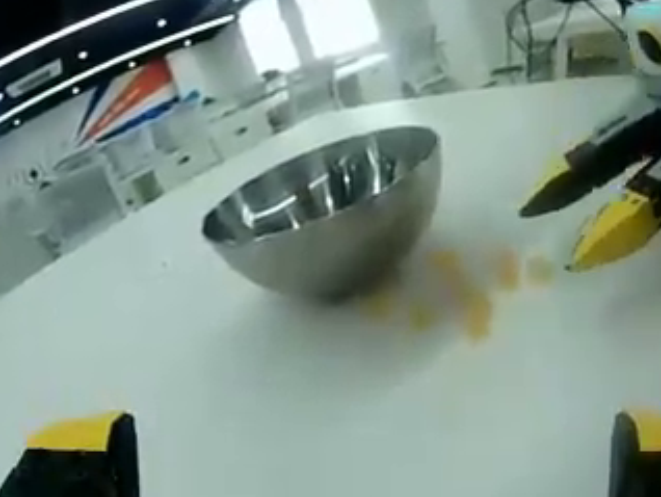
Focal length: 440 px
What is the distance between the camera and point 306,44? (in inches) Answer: 199.8in
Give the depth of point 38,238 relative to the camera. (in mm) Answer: 1925mm
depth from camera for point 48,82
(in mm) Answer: 5041mm
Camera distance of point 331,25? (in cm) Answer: 476.0cm
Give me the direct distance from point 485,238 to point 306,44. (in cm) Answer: 538.4cm
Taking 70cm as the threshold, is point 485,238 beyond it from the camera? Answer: No
